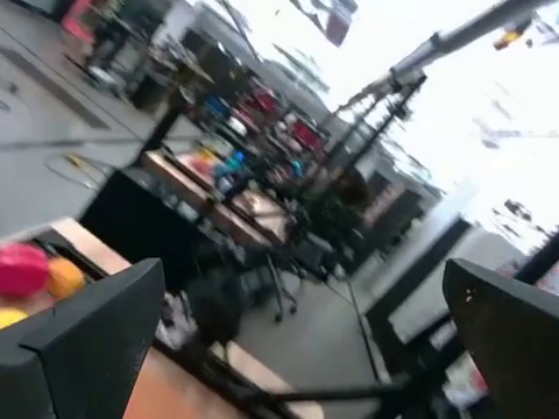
<question>Can you tell how far point column 526, row 76 is from the camera, in meters? Roughly is fine. Just the number.</question>
<answer>3.6</answer>
<question>Point column 254, row 22 or point column 243, row 396: which one is nearer the camera?</question>
<answer>point column 243, row 396</answer>
<question>Camera distance of point column 445, row 174, in meters? Roughly is fine. Just the number.</question>
<answer>4.9</answer>
<question>Which is farther from the spot the photo was taken from, point column 465, row 170 or point column 33, row 210?</question>
<answer>point column 465, row 170</answer>
<question>Are the camera and point column 58, row 403 separated by more than 0.09 metres?</question>
<answer>nope</answer>
